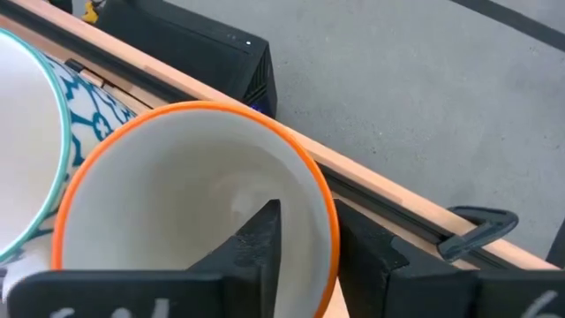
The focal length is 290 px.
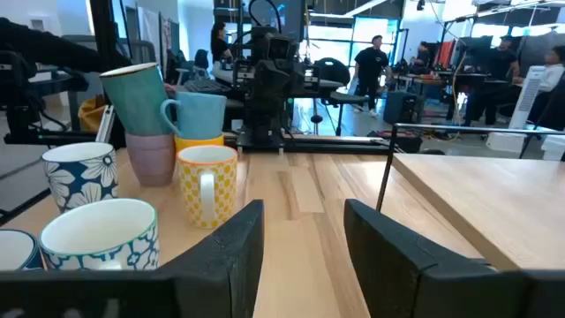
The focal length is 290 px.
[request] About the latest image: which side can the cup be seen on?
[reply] left
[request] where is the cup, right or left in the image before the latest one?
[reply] left
